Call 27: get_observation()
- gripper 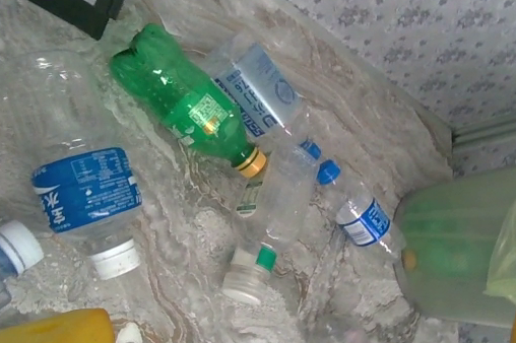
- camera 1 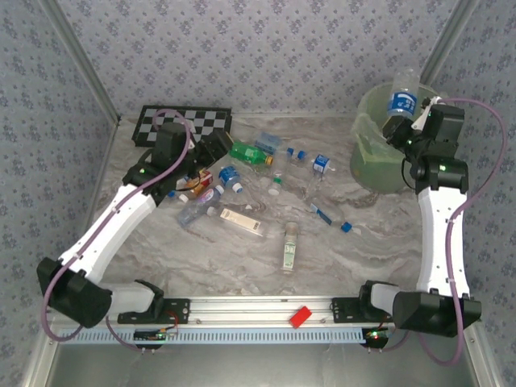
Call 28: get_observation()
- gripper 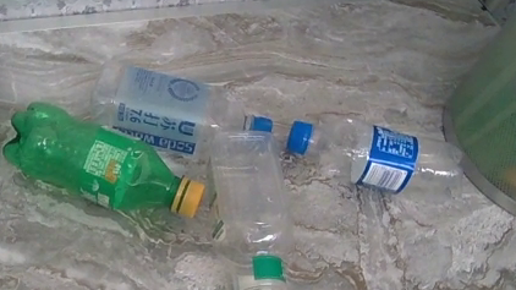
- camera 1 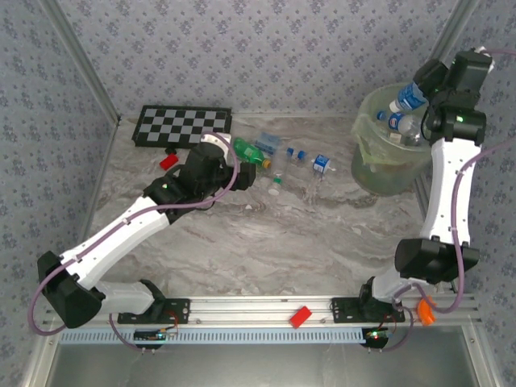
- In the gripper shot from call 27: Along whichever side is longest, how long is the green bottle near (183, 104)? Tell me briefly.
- Best guess, 147 mm.
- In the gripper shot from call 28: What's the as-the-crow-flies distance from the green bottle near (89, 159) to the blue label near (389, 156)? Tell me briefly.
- 260 mm
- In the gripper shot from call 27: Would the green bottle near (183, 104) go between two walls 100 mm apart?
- yes
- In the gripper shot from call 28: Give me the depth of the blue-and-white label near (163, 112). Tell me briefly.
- Roughly 409 mm from the viewpoint.
